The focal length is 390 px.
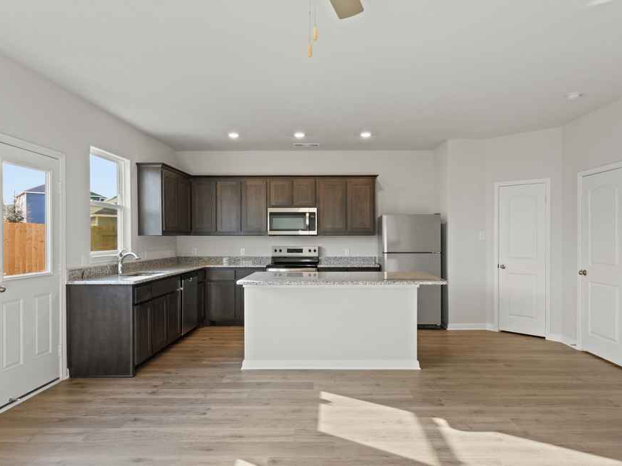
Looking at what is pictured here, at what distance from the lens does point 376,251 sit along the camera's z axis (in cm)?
606

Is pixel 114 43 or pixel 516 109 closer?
pixel 114 43

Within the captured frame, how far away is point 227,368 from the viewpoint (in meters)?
3.76

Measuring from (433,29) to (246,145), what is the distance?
3662 millimetres

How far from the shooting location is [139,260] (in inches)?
187

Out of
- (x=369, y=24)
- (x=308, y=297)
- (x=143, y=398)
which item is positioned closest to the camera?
(x=369, y=24)

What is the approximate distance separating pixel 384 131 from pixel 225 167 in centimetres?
257

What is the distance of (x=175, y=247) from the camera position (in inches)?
238

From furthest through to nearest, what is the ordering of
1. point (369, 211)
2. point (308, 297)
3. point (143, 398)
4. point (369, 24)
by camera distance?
point (369, 211), point (308, 297), point (143, 398), point (369, 24)

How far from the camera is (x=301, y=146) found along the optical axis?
583cm

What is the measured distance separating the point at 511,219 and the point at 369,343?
278 cm

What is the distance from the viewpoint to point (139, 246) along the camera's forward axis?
15.9 feet

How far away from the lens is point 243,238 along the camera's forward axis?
616 cm

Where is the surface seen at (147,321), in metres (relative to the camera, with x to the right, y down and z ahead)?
(-1.60, 0.87, 3.83)

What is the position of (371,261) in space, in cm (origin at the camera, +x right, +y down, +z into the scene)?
(95, 44, 610)

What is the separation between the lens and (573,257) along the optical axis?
14.9ft

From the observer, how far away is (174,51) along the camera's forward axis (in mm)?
2792

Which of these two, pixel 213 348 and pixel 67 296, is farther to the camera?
pixel 213 348

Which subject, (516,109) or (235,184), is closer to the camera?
(516,109)

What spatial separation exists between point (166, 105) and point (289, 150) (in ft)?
7.97

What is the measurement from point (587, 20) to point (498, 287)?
3600 mm

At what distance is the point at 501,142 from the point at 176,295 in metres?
4.58

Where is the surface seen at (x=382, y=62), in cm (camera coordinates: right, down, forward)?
(54, -130, 298)
